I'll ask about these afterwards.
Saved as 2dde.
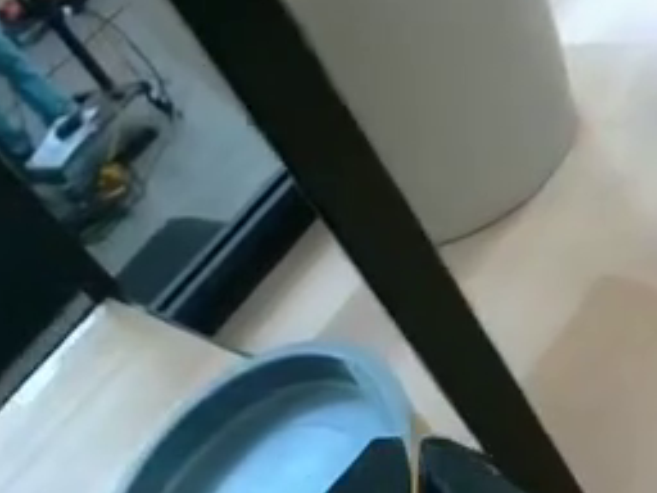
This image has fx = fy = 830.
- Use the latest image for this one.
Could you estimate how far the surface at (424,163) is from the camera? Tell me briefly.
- Somewhere near 26.2 cm.
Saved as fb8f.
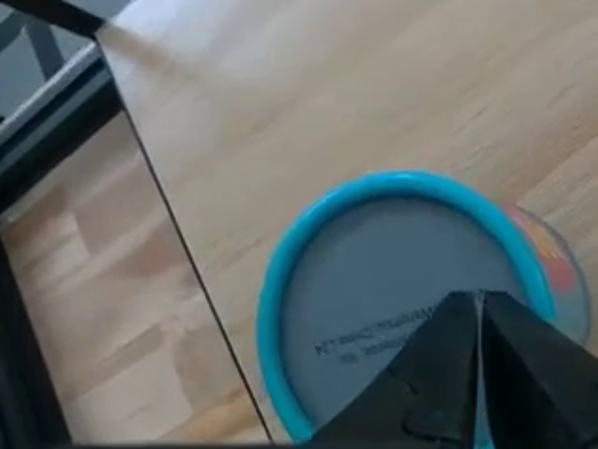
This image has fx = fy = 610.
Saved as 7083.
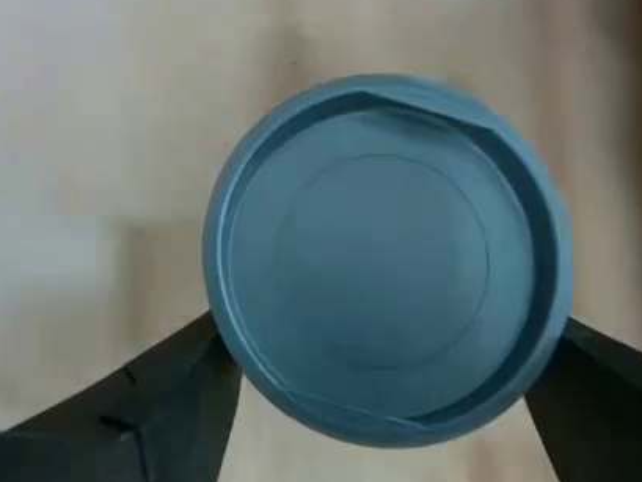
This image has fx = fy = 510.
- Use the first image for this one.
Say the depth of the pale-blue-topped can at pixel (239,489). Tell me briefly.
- Maybe 14.9 cm.
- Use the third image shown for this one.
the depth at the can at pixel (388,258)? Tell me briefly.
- Maybe 9.4 cm.
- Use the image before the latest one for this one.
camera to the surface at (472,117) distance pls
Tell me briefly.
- I'd say 16.9 cm.
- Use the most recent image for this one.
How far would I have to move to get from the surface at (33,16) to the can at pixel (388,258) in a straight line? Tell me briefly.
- About 14.4 cm, straight-line.
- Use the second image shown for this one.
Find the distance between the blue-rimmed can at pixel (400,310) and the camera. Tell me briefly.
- Maybe 12.0 cm.
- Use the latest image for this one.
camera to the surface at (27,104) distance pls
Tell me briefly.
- Its depth is about 16.2 cm.
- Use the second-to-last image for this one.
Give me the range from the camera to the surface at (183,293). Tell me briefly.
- Close to 27.6 cm.
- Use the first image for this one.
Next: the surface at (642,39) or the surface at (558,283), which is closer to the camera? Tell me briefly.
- The surface at (558,283), by the look of it.
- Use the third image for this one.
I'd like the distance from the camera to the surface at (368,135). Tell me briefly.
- About 9.5 cm from the camera.
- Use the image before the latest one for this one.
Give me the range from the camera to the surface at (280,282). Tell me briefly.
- I'd say 13.1 cm.
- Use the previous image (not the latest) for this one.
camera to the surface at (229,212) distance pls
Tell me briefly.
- Depth: 21.1 cm.
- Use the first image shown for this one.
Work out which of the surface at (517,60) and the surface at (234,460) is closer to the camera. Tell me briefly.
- The surface at (234,460) sits closer.
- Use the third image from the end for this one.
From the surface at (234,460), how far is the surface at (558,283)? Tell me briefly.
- I get 12.8 cm.
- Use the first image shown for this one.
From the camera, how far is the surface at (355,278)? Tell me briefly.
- Somewhere near 30.0 cm.
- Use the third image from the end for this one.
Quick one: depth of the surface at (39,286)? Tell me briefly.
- Depth: 247.4 cm.
